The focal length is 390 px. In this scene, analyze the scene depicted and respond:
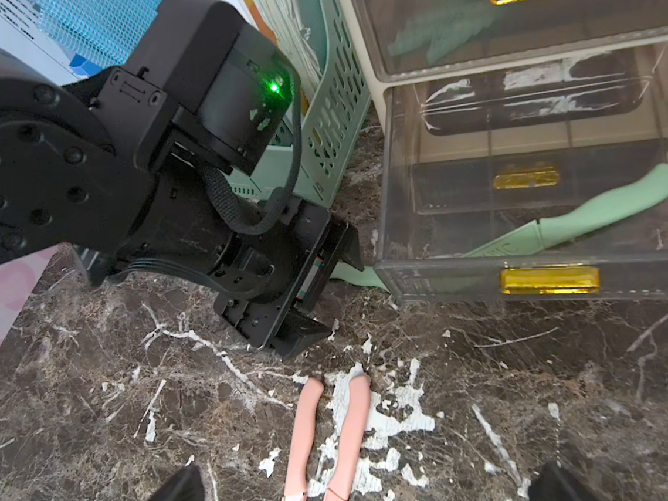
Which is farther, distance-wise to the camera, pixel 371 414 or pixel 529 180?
pixel 371 414

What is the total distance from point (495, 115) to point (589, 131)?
0.07 metres

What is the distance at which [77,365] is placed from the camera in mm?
470

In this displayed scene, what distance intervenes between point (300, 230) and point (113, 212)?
120 millimetres

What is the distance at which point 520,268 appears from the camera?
0.643 feet

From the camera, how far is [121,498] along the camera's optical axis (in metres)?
0.38

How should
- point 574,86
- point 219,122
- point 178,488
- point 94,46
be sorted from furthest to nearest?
point 94,46
point 574,86
point 219,122
point 178,488

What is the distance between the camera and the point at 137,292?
486 mm

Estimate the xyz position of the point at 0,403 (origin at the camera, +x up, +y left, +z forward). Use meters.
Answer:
(-0.167, 0.384, 0.486)

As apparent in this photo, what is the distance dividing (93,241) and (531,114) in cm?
28.8

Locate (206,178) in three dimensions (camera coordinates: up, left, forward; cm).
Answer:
(3.4, 6.4, 20.8)

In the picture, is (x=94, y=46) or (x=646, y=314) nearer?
(x=646, y=314)

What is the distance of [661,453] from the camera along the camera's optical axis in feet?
0.80

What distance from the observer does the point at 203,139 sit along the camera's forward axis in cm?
19.4

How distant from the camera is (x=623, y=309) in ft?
0.95

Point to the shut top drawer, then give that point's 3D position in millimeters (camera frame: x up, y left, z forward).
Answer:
[441, 30], at (114, -61, 220)

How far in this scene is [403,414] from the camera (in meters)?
0.32

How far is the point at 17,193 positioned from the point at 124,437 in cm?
33.8
